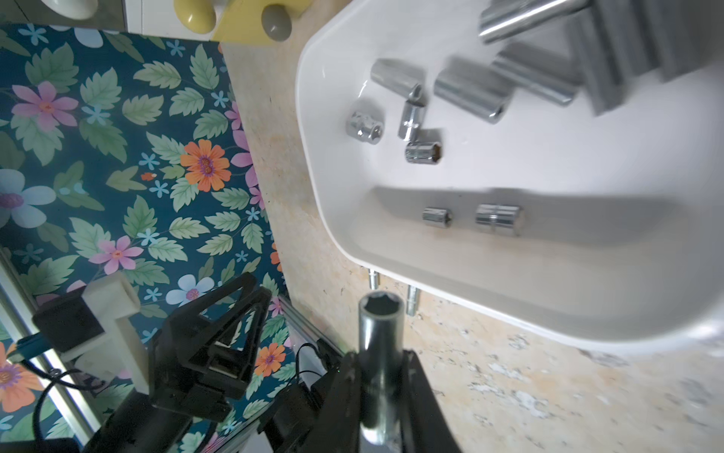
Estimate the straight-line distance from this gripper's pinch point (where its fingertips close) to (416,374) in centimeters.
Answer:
2.4

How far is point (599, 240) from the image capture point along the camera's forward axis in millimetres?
142

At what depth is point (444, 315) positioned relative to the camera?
0.259 metres

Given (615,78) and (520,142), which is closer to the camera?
(615,78)

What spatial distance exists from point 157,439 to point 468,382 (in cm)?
27.7

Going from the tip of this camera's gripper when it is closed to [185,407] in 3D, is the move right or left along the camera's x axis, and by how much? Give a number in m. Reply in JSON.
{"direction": "left", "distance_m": 0.143}

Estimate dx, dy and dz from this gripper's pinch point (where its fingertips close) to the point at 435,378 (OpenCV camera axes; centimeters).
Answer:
(7.5, 12.3, 20.5)

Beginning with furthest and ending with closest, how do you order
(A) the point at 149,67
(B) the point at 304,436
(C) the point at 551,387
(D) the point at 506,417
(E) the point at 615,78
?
(A) the point at 149,67 > (B) the point at 304,436 > (D) the point at 506,417 > (C) the point at 551,387 > (E) the point at 615,78

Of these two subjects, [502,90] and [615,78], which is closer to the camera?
[615,78]

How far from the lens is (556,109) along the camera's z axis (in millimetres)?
138

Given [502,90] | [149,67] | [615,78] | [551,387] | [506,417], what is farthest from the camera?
[149,67]

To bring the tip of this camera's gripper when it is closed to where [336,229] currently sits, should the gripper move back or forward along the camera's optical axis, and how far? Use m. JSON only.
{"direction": "forward", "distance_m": 0.126}

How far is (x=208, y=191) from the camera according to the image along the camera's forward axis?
0.557 m

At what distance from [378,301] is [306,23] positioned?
0.296 m

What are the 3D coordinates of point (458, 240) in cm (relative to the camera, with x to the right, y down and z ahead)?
(6.7, 1.3, 19.6)

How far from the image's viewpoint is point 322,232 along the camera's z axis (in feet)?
1.296

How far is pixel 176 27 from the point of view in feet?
0.792

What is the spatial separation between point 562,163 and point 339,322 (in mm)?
406

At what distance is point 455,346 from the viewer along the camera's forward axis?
0.854 ft

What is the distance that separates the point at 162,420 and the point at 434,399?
248 millimetres

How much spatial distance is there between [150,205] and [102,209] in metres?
0.066

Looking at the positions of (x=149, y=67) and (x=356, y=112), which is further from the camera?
(x=149, y=67)

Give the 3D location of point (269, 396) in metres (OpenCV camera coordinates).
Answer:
(-0.300, 0.480, 0.743)

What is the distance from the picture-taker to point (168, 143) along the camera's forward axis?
50.2 centimetres

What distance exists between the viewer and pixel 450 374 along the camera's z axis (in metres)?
0.280

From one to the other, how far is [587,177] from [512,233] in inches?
1.96

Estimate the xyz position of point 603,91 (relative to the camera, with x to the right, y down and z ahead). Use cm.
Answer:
(11.1, -5.8, 12.2)
